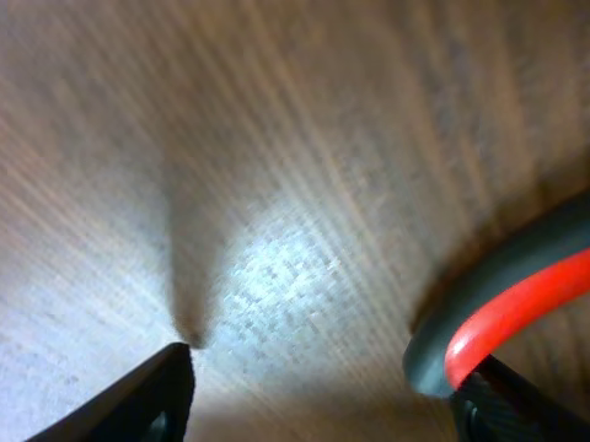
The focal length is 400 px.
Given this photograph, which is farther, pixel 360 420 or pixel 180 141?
pixel 360 420

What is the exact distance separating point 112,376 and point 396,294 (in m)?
0.086

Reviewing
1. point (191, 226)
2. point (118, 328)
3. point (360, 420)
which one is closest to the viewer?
point (191, 226)

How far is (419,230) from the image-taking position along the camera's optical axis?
7.5cm

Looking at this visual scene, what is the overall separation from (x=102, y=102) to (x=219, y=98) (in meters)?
0.019

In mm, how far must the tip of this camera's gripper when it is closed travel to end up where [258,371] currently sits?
23

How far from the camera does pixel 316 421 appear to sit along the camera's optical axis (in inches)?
5.05

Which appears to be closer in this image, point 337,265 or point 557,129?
point 557,129

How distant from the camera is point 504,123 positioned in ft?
0.196

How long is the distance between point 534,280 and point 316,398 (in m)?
0.075

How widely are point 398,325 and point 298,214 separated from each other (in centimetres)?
4.0

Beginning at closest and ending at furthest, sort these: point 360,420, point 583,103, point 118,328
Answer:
point 583,103 < point 118,328 < point 360,420

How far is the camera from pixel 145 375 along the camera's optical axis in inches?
2.98

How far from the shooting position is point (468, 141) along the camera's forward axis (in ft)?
0.204

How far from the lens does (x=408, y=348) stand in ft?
0.304

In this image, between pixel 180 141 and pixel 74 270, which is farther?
pixel 74 270

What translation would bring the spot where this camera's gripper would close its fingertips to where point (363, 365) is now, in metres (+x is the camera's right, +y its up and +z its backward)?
(0.012, -0.005, -0.010)

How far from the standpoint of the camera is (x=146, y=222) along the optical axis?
79mm

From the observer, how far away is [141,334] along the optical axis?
0.339 ft

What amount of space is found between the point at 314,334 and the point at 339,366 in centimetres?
1.6

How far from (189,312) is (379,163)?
58mm

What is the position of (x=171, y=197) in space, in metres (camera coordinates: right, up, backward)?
(-0.022, 0.004, -0.075)

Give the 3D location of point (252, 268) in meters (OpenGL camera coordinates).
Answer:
(-0.009, -0.010, -0.085)

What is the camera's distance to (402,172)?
0.220ft

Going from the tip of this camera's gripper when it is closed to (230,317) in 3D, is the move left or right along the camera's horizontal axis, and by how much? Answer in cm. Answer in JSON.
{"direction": "left", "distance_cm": 2.1}

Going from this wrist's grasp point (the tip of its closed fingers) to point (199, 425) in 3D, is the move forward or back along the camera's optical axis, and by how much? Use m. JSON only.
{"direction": "forward", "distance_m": 0.041}

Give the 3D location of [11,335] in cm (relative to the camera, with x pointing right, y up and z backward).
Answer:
(-7.4, -3.0, -10.9)
